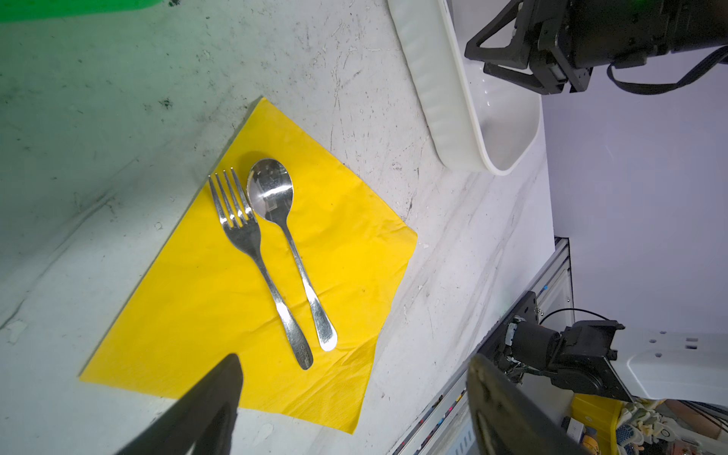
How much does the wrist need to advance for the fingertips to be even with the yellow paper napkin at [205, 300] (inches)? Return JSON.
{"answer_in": 3.0}
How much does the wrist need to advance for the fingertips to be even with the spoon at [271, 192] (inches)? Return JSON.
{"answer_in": 4.6}
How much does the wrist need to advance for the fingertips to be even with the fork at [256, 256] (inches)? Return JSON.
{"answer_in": 4.0}
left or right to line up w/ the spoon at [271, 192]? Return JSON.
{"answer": "left"}
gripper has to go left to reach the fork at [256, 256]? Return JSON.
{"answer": true}
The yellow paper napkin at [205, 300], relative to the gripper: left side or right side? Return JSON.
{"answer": "left"}
